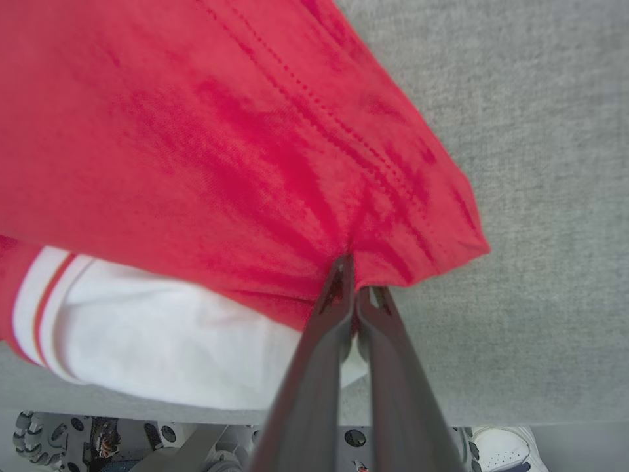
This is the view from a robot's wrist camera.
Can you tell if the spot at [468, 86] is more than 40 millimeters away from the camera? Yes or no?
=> Yes
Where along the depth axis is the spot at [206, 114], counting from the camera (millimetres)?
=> I'd estimate 92 millimeters.
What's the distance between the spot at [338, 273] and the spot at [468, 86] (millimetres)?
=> About 62 millimeters.
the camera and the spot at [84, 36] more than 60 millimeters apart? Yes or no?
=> Yes
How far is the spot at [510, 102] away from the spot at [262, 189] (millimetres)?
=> Roughly 72 millimeters.
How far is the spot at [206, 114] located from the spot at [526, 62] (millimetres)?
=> It's about 86 millimeters.
